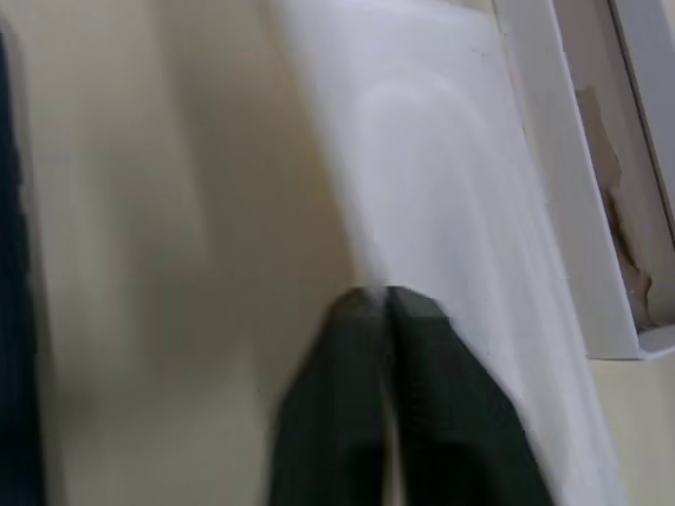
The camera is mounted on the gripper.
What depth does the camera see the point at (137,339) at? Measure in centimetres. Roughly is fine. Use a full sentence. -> The point at (137,339) has a depth from the camera of 9 cm.
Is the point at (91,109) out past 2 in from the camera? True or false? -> true
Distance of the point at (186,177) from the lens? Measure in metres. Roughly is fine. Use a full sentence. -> Measured from the camera, the point at (186,177) is 0.10 m away.
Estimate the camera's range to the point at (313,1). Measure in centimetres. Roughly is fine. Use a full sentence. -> The point at (313,1) lies at roughly 12 cm from the camera.
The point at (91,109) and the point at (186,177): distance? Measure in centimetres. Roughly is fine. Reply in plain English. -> Straight-line distance, the point at (91,109) to the point at (186,177): 2 cm.
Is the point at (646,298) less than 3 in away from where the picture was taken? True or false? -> false
